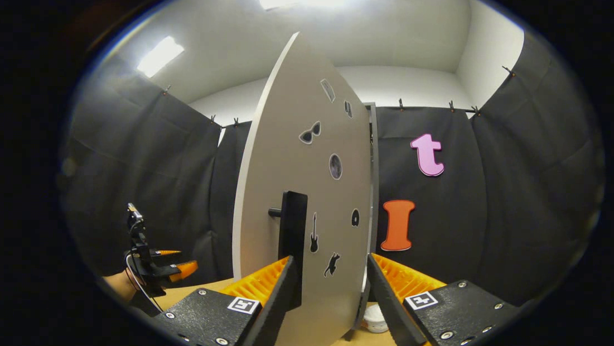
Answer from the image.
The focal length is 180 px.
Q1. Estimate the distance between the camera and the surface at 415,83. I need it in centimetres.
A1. 138.2

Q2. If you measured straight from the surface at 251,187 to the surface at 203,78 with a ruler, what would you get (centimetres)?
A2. 238.1

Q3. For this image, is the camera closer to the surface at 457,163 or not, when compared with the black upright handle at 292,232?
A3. No

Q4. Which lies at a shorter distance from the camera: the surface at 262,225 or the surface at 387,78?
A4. surface at 262,225

